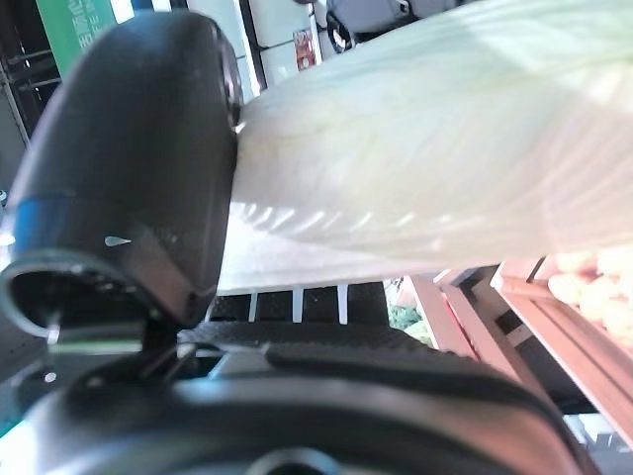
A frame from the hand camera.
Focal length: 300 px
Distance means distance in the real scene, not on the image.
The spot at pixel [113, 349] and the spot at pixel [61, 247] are 0.8 inches apart.
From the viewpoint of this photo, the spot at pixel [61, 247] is 1.7 inches away.
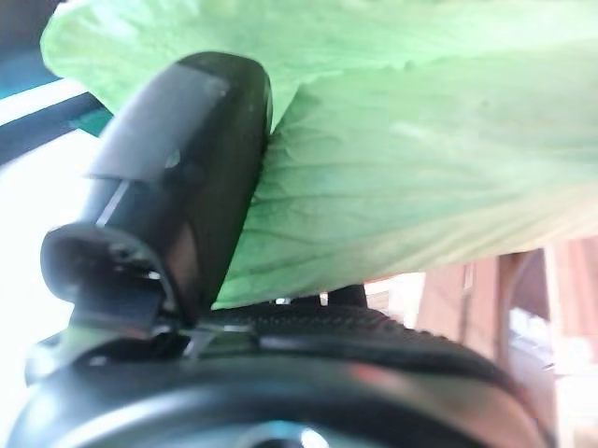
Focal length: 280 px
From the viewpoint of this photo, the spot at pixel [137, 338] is 2.0 inches away.
